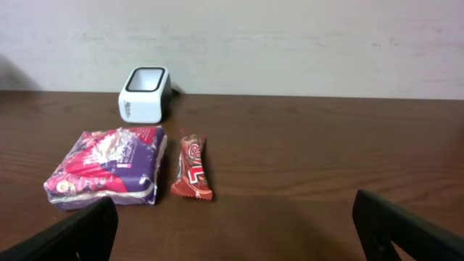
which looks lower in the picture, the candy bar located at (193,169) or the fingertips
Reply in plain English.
In the picture, the fingertips appear lower than the candy bar located at (193,169).
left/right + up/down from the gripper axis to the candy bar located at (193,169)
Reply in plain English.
In gripper coordinates, pointing the fingers straight at the candy bar located at (193,169) calls for a shift of 5.0 cm left and 10.6 cm down.
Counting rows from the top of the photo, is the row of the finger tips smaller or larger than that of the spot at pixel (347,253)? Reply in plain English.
The row number is smaller for the finger tips.
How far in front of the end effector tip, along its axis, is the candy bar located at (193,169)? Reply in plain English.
Measured along the approach axis, the fingertips are short of the candy bar located at (193,169) by 19.0 cm.
